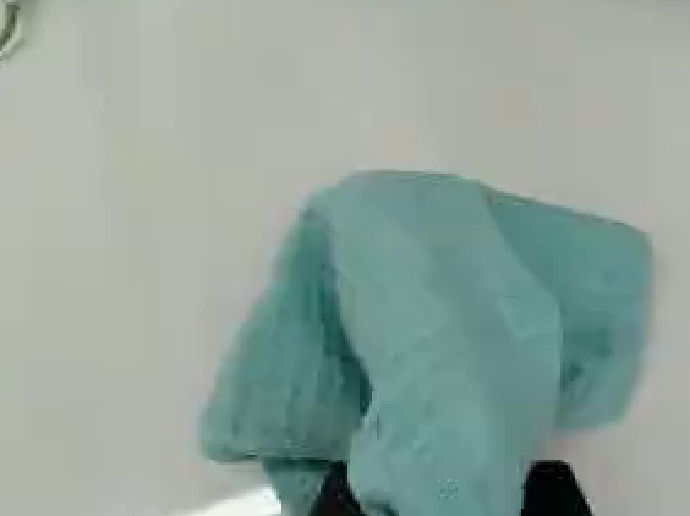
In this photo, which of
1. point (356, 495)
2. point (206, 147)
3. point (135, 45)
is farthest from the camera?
point (135, 45)

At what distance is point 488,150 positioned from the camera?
0.253m

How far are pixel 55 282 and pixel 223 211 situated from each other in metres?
0.076

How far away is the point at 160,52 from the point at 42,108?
0.200 ft

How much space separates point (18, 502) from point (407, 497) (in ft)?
0.592

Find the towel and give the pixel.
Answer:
[453,311]

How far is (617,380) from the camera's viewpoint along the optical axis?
186 mm

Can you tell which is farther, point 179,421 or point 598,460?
point 179,421

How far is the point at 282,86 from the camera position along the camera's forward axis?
292 mm

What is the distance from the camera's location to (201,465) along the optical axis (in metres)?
0.218

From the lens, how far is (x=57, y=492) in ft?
0.739

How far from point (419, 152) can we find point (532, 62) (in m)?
0.068

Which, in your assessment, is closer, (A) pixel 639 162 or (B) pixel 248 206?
(A) pixel 639 162

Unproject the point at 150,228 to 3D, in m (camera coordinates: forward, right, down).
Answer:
(0.271, -0.081, -0.011)

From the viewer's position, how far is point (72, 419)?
238mm

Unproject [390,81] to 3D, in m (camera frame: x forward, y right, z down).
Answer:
(0.280, 0.022, -0.079)

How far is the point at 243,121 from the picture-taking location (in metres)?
0.288

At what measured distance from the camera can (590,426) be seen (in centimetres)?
18.7
